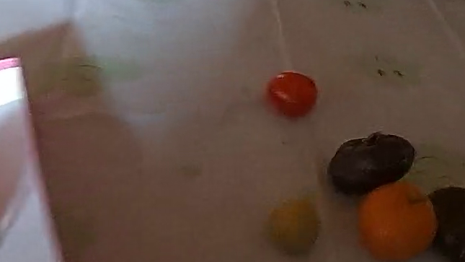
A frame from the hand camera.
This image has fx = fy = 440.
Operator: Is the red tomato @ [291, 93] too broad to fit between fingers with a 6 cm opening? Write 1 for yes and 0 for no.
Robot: 0
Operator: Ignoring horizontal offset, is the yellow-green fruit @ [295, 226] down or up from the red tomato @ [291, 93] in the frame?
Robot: down
